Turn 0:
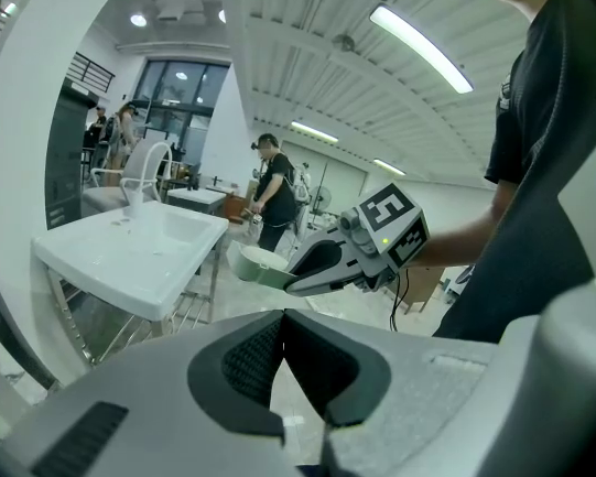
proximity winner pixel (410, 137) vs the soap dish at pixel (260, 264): the soap dish at pixel (260, 264)
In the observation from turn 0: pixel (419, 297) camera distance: 1.96 m
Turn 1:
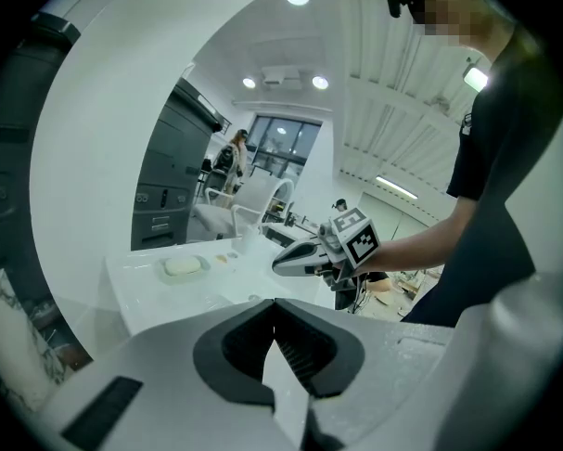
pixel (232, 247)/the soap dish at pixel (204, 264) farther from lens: pixel (232, 247)
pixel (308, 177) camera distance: 4.91 m
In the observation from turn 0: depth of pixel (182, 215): 0.76 m
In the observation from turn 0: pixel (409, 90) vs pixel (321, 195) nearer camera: pixel (409, 90)
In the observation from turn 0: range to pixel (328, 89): 2.17 m
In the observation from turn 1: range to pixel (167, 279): 0.24 m
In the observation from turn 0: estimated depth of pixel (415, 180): 4.79 m
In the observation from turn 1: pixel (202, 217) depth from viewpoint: 0.90 m
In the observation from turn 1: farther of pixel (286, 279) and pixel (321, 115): pixel (321, 115)
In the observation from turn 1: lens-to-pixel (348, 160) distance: 3.63 m
